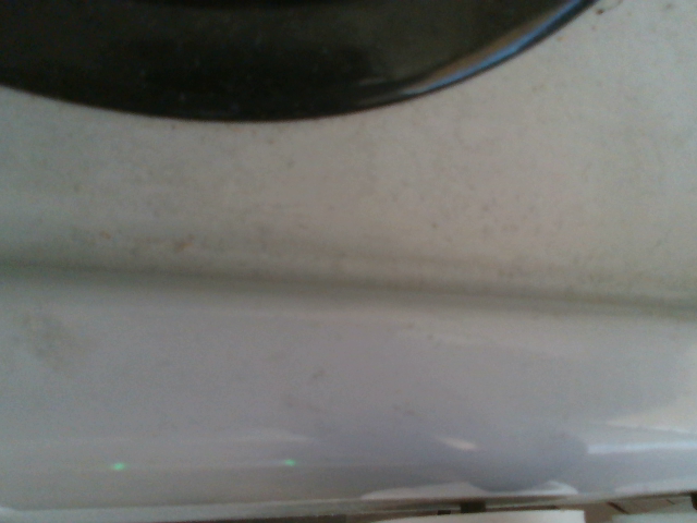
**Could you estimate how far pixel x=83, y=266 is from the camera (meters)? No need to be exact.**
0.08

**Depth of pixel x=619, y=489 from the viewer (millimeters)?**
106

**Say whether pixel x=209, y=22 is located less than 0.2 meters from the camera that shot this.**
Yes.

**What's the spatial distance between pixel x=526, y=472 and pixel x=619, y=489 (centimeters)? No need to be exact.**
2

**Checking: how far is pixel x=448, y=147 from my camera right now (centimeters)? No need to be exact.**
10

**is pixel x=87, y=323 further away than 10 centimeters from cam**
No.

